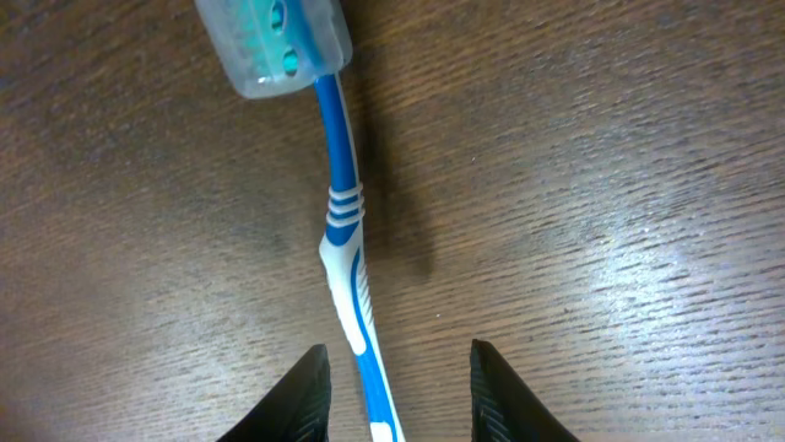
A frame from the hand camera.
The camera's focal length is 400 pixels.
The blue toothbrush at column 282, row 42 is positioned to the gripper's left.
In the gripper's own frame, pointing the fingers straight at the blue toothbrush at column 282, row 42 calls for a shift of 0.8 in left and 2.8 in up.
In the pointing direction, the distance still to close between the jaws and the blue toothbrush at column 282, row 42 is 0.4 in.
